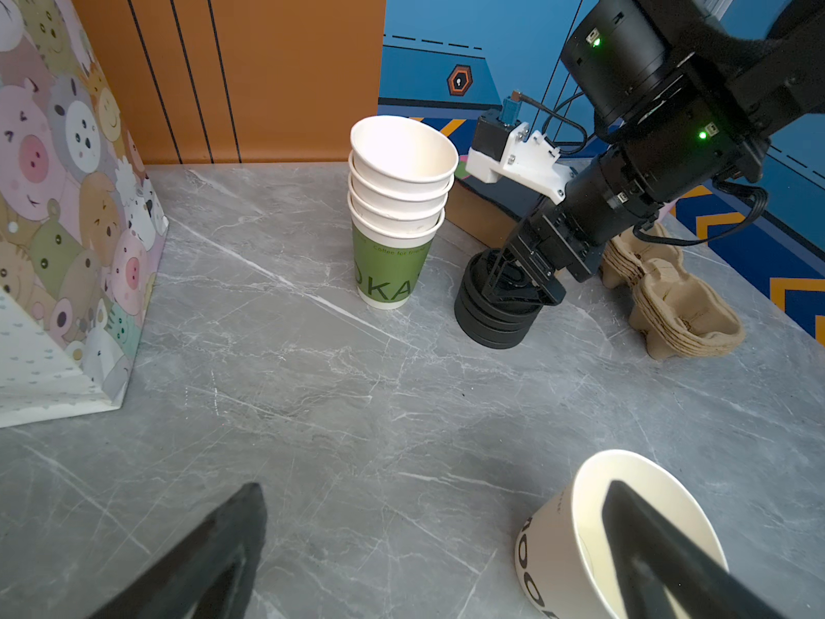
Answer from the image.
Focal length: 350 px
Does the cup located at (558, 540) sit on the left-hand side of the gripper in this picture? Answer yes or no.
No
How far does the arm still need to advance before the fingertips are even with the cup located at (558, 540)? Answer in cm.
5.7 cm or so.
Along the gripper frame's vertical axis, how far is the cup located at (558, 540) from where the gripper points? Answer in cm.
Go 11.2 cm down.
